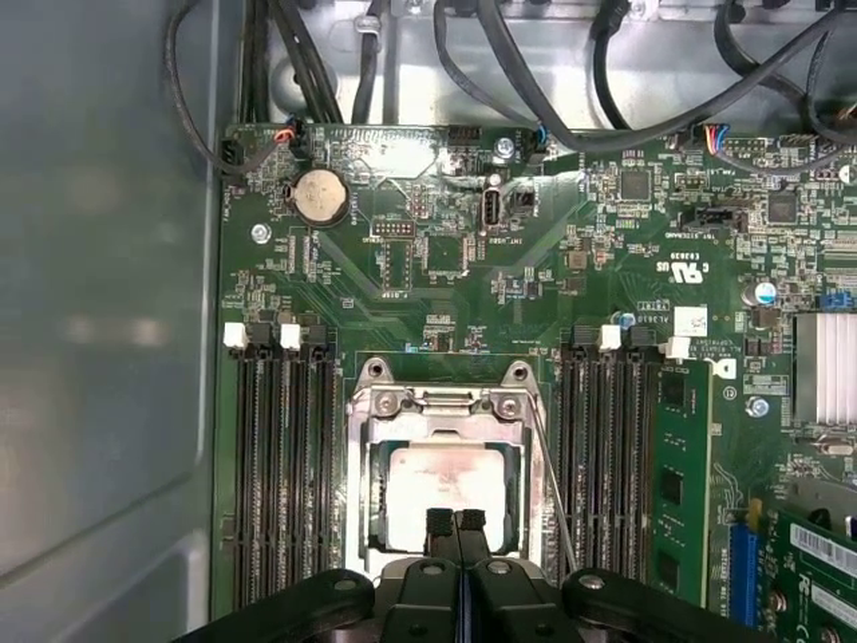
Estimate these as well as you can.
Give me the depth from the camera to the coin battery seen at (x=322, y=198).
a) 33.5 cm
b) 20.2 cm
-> b
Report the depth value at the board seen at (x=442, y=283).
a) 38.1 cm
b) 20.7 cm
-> b
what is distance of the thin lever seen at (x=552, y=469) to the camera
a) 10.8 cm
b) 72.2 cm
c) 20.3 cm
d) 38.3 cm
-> c
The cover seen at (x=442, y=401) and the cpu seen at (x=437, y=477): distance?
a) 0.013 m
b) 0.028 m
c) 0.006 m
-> b
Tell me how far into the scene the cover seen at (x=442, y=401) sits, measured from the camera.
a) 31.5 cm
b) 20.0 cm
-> b
